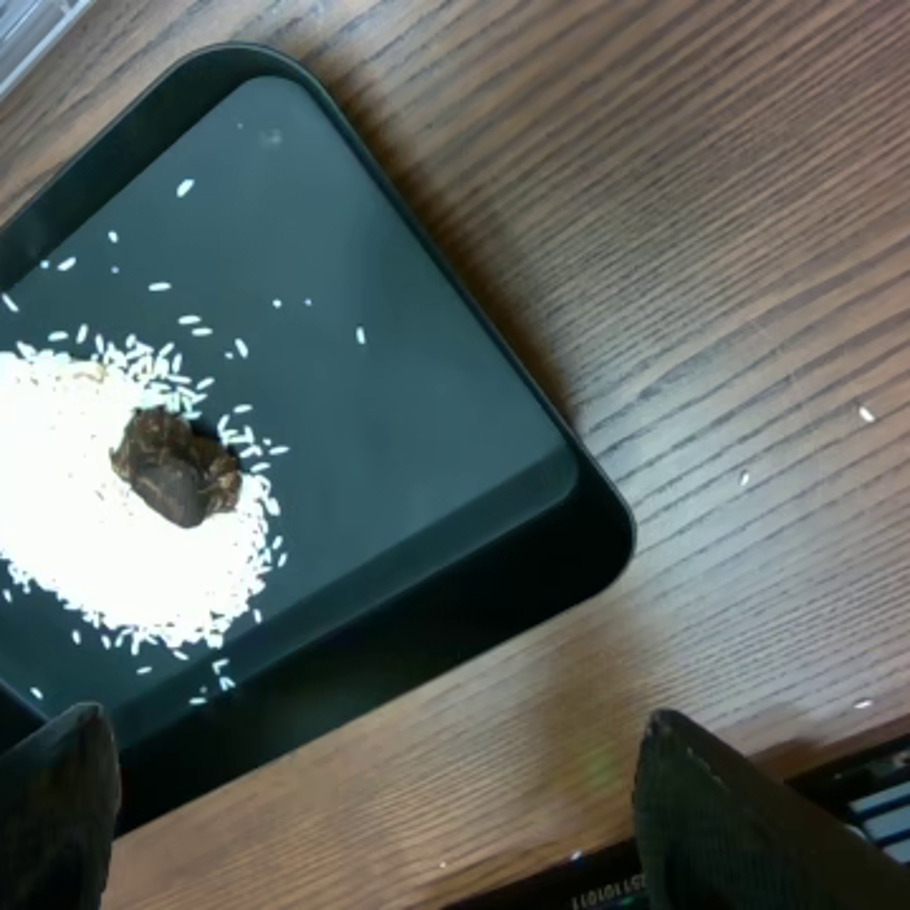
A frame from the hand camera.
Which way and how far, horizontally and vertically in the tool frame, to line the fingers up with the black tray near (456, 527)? The in-plane displacement from the gripper axis to the black tray near (456, 527) amounts to 2.9 cm to the right and 7.4 cm down.
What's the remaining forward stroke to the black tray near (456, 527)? Approx. 18.2 cm.
